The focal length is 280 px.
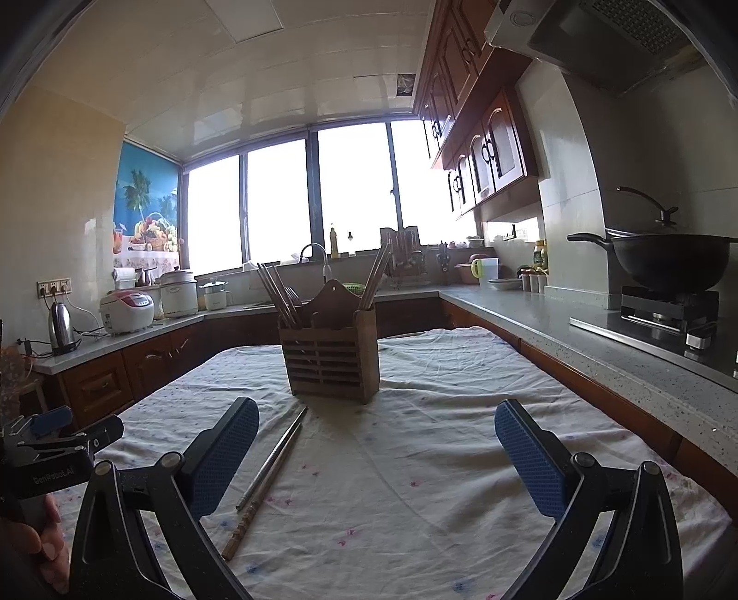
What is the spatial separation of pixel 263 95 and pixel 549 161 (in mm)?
1847

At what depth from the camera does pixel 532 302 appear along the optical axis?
2.525 feet

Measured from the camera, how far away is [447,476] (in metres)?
0.218

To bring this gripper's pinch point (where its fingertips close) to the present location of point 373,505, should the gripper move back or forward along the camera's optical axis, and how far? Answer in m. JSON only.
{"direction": "forward", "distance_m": 0.064}

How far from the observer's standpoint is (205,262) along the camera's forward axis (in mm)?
2077

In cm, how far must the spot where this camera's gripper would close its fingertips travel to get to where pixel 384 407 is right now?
25.6

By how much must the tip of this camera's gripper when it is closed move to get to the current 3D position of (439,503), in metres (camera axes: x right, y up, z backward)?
(0.051, -0.112, -0.056)

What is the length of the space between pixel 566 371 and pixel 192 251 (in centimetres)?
261.2

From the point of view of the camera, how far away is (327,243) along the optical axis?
2.029 m

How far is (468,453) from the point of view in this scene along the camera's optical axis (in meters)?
0.242

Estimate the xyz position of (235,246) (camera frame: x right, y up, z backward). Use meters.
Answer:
(-1.127, 0.566, -2.064)

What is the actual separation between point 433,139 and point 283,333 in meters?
1.928

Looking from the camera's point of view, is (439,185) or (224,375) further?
(439,185)

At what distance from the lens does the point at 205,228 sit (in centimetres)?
202.9

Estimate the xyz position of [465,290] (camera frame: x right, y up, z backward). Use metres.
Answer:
(0.445, 0.127, -1.344)

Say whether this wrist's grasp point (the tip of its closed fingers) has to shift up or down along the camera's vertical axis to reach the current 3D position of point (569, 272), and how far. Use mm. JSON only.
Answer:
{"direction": "up", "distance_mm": 170}

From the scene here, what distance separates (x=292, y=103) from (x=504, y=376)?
7.198ft

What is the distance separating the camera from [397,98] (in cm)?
170.4

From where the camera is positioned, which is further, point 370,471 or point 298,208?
point 298,208

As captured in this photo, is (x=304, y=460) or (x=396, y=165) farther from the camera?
(x=396, y=165)

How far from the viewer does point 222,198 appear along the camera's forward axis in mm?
1995

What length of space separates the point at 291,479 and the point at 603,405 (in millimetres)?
380

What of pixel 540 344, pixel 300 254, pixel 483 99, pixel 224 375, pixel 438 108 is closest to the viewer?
pixel 540 344

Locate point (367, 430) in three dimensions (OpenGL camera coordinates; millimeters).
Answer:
(-9, -135, -316)

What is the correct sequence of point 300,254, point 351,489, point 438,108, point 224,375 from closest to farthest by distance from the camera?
point 351,489 → point 224,375 → point 438,108 → point 300,254

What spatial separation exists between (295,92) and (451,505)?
7.323 feet

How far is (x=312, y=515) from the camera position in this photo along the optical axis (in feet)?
0.599
